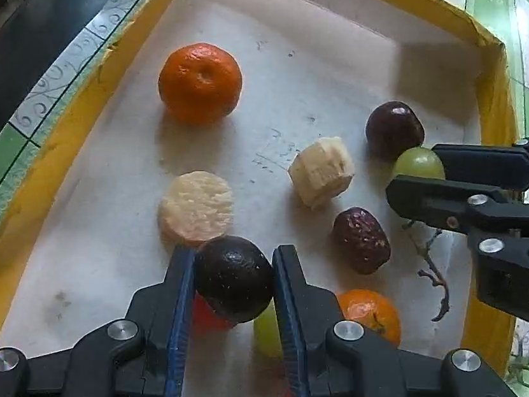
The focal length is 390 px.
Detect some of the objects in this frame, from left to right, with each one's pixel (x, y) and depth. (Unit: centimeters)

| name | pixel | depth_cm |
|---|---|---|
| beige cylindrical food piece | [196, 208] | 15.7 |
| beige cylindrical food piece | [324, 169] | 15.8 |

